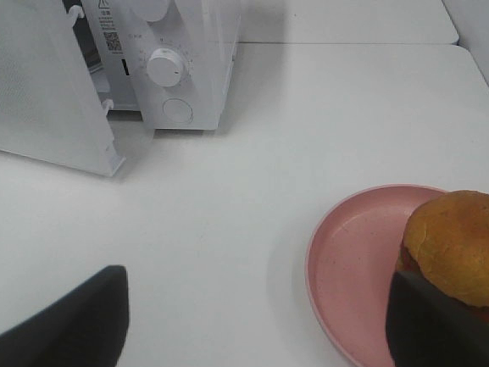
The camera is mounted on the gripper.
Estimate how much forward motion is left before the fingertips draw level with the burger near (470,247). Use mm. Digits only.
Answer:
145
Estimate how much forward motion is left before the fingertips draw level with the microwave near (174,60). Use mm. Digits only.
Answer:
363
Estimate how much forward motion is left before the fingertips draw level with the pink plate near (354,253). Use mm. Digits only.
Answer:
249
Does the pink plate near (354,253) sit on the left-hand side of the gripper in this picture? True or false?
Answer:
False
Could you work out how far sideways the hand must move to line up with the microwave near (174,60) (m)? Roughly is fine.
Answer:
left: 0.08
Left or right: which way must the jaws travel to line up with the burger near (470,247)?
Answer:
right
